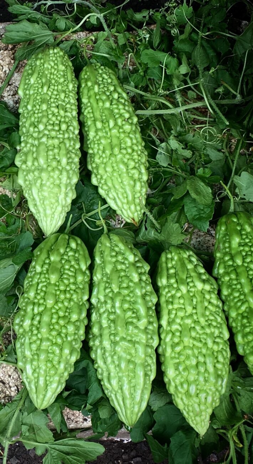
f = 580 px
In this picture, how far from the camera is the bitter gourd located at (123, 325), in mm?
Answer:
The depth of the bitter gourd located at (123, 325) is 705 mm.
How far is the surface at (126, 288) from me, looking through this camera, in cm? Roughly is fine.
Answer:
The range from the camera to the surface at (126, 288) is 72 cm.
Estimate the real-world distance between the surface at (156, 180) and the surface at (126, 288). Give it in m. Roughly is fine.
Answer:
The vector from the surface at (156, 180) to the surface at (126, 288) has a length of 0.17 m.
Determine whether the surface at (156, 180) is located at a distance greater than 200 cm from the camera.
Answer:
No.
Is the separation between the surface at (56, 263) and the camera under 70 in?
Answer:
Yes.
